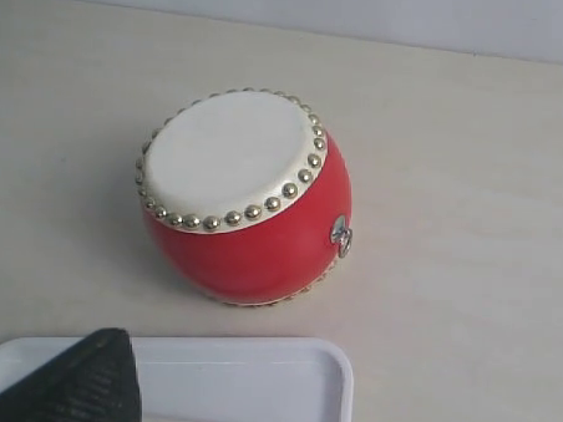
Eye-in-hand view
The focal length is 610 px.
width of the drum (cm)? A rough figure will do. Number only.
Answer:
13
